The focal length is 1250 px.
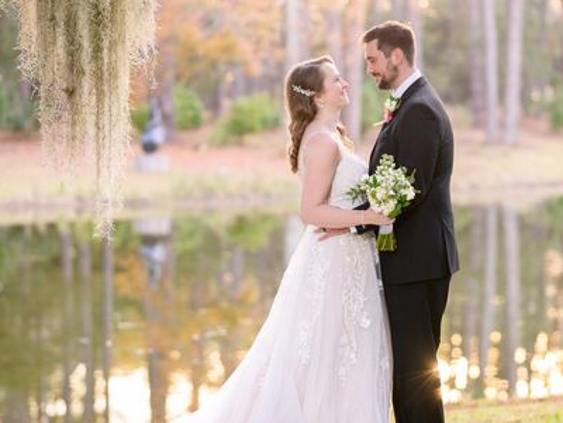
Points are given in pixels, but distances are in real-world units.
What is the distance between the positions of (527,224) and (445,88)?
2843 centimetres

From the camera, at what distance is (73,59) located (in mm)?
7366

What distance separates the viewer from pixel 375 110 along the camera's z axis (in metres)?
38.3

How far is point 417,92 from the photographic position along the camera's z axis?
6.41 meters

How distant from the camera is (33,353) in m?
13.7

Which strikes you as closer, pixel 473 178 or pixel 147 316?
pixel 147 316

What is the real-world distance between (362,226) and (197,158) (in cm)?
2719

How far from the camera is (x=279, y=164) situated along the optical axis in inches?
1311

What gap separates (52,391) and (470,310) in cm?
629

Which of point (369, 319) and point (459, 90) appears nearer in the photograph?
point (369, 319)

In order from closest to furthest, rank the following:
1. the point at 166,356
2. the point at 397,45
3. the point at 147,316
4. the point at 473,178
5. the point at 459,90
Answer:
the point at 397,45
the point at 166,356
the point at 147,316
the point at 473,178
the point at 459,90

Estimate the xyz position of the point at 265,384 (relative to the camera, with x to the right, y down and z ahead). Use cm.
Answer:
(-9, 93, 672)

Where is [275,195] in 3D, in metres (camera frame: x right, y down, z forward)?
(-0.15, -0.39, 30.17)

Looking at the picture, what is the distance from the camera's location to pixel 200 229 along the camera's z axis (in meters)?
24.8

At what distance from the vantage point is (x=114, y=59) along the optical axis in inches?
294

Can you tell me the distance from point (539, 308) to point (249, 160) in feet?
59.1

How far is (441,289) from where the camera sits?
6499 mm

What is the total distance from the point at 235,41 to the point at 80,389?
80.8 feet

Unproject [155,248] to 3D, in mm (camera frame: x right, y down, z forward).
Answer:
(-2219, 657, 21990)

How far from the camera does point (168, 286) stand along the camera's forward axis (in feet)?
59.9

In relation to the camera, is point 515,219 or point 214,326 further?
point 515,219

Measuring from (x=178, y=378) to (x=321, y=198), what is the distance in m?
6.18

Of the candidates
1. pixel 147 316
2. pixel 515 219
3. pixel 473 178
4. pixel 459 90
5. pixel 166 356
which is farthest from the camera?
pixel 459 90
